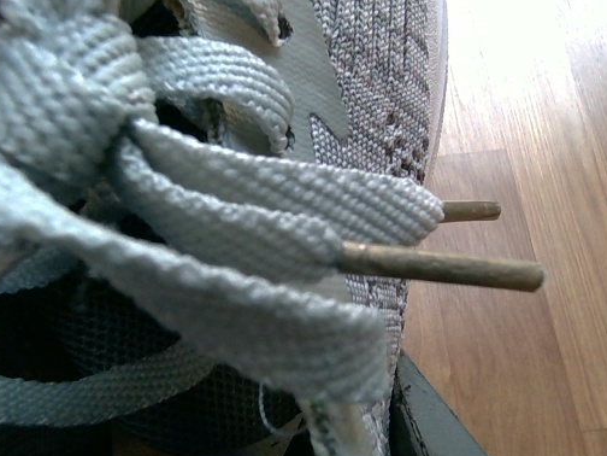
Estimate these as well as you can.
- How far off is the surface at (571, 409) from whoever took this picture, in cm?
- Around 46.7 centimeters.
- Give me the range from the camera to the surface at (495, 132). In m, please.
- It's about 0.582 meters away.
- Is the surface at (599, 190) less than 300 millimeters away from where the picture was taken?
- No
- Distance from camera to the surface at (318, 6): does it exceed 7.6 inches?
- No
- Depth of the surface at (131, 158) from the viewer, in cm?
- I'd say 6.5 centimeters.
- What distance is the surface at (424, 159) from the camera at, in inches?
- 4.0 inches or so.
